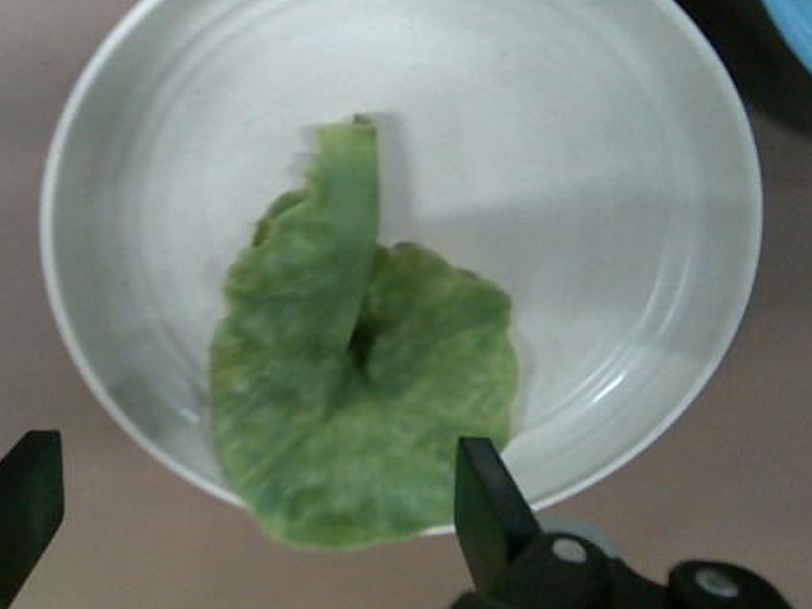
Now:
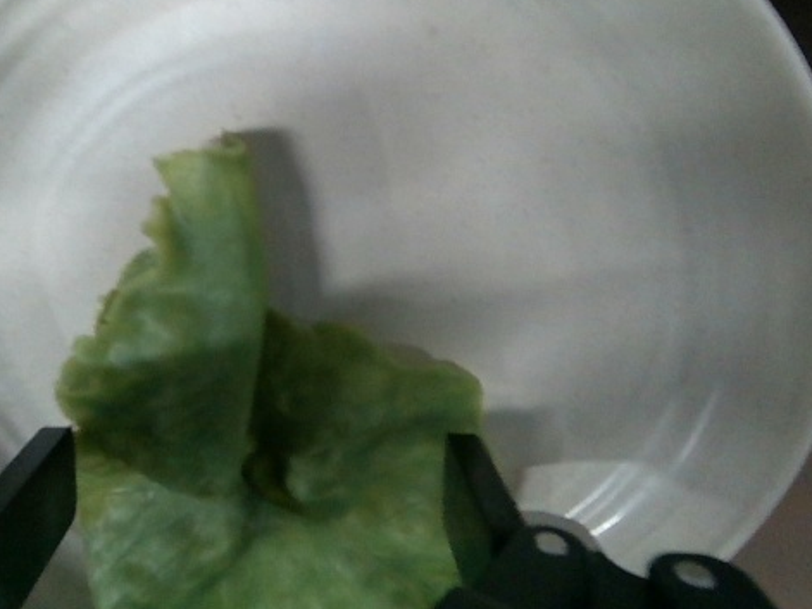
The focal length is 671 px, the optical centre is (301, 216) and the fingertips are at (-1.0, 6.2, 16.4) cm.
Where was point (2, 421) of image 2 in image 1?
[159, 313]
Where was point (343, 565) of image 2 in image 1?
[400, 430]
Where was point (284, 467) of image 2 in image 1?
[366, 355]
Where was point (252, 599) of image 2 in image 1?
[331, 454]
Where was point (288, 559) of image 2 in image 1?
[360, 426]
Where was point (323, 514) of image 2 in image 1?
[388, 394]
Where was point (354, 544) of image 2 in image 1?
[409, 416]
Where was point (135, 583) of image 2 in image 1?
[250, 436]
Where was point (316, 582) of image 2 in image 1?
[378, 444]
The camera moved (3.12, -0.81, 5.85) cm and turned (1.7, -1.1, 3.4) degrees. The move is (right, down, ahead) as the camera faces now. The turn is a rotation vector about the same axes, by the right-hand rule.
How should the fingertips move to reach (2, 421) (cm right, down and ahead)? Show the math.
Same point in image 1: (159, 313)
Lens distortion: small
With the camera's turn undone = (159, 313) rotated by (-1.7, 1.1, -3.4) degrees = (178, 341)
Shift in x = 178 − 2 = 176 px
Pixels from centre = 178 − 301 = -123 px
Depth = (focal length × move right − pixels from centre × move ahead) ÷ shift = (671 × 3.12 − (-123) × 5.85) ÷ 176 = (2093.52 − (-719.55)) ÷ 176 = 2813.07 ÷ 176 = 16.0 cm
Right of the camera = (x − centre x) × depth ÷ focal length = (2 − 301) × 16.0 ÷ 671 = -7.1 cm
Down from the camera = (y − centre y) × depth ÷ focal length = (421 − 216) × 16.0 ÷ 671 = 4.9 cm
Offset = (right, down, depth) − fingertips = (-7.1, 4.9, 16.0) − (-1.0, 6.2, 16.4) = (-6.1, -1.3, -0.4) cm
Between the fingers? no
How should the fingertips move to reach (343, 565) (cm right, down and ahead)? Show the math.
Same point in image 1: (400, 430)
Lens distortion: small
With the camera's turn undone = (400, 430) rotated by (-1.7, 1.1, -3.4) degrees = (428, 446)
Shift in y = 446 − 565 = -119 px
Pixels from centre = 446 − 216 = 230 px
Depth = (focal length × move down − pixels from centre × move ahead) ÷ shift = (671 × (-0.81) − 230 × 5.85) ÷ (-119) = (-543.51 − 1345.5) ÷ (-119) = -1889.01 ÷ (-119) = 15.9 cm
Right of the camera = (x − centre x) × depth ÷ focal length = (343 − 301) × 15.9 ÷ 671 = 1.0 cm
Down from the camera = (y − centre y) × depth ÷ focal length = (565 − 216) × 15.9 ÷ 671 = 8.3 cm
Offset = (right, down, depth) − fingertips = (1.0, 8.3, 15.9) − (-1.0, 6.2, 16.4) = (2.0, 2.1, -0.5) cm
Between the fingers? no
